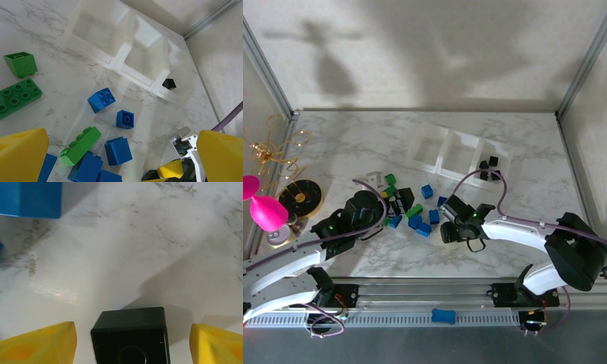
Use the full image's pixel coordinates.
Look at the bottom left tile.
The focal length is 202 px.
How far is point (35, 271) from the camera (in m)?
0.11
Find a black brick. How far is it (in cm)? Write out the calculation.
Location: (131, 338)
Opposite edges: (93, 347), (167, 341)
Apparent size = √((167 - 93)² + (347 - 341)²) = 74 px
Physical size ≈ 3.1 cm
Depth = focal length × physical size / apparent size = 202 × 3.1 / 74 = 8.5 cm
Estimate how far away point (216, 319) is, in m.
0.10
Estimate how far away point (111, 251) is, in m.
0.10
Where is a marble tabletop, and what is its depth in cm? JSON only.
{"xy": [199, 207], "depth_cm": 9.5}
